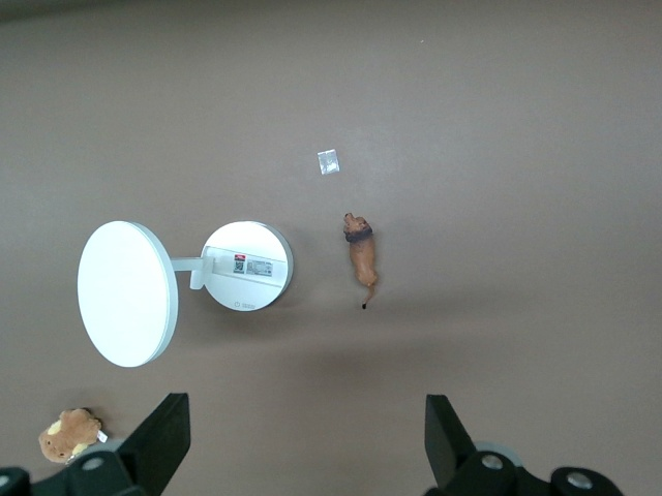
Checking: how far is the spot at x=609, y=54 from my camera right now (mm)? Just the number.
490
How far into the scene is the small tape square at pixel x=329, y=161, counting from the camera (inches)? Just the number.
21
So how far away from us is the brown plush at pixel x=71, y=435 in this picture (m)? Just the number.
0.57
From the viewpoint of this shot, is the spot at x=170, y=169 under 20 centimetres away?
no
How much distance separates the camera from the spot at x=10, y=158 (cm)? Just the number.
57
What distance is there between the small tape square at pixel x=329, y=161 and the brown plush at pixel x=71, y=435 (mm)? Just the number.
538
